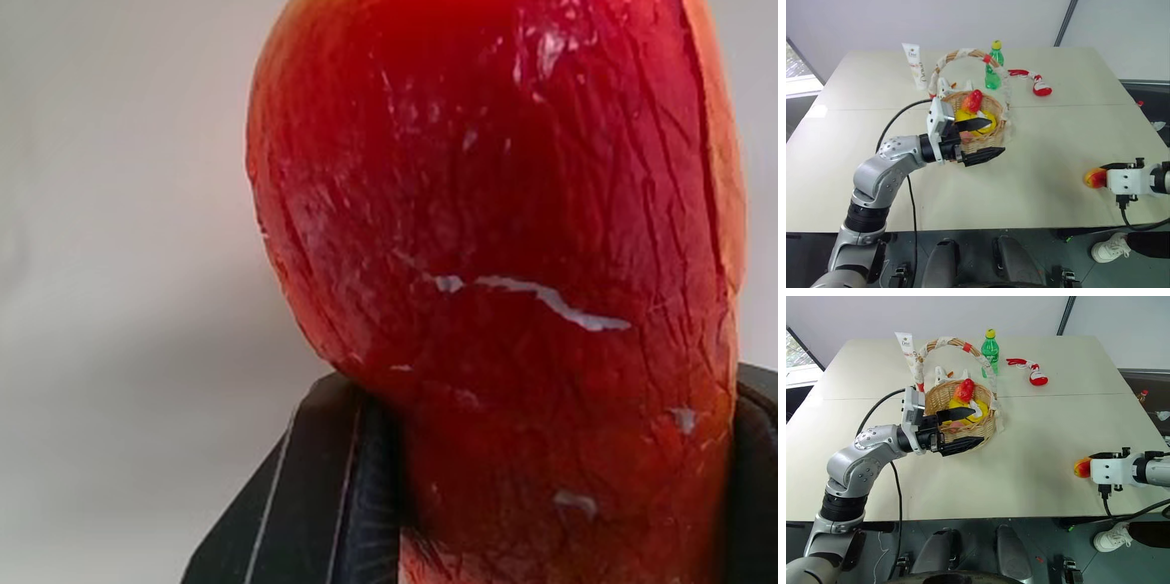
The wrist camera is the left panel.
Question: Checking: how far is the spot at column 336, row 19 from the mango at pixel column 507, row 266, in centimeters?
Answer: ~2.4 centimeters.

Question: Checking: how far is the spot at column 530, row 559 from the spot at column 109, row 210, in centimeters?
Answer: ~6.0 centimeters.

Question: Checking: how far is the spot at column 57, row 361 from the spot at column 649, row 290, in centimeters?
Answer: ~7.1 centimeters.

Question: Checking: how far is the spot at column 513, row 467 from the spot at column 644, row 339, in centimeters?
Answer: ~1.7 centimeters.

Question: What is the depth value of the spot at column 109, row 210, in centimeters?
Answer: ~9.5 centimeters.

Question: the camera and the mango at pixel column 507, row 266 more than 10 centimeters apart?
Answer: No.

Question: Which object, the spot at column 57, row 361 or the spot at column 513, row 467, has more distance to the camera?
Answer: The spot at column 57, row 361.

Question: At what distance from the camera does the spot at column 336, row 19 appear, in centimeters?
Answer: ~6.7 centimeters.

